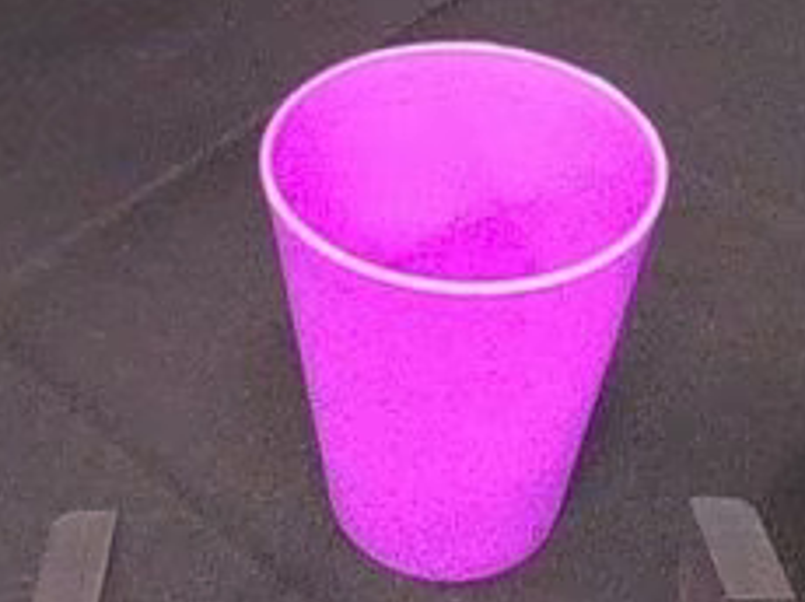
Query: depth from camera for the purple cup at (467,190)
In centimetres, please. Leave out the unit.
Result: 25.7
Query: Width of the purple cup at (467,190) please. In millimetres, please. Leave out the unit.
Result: 55
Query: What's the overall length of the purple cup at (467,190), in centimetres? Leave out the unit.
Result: 9.2
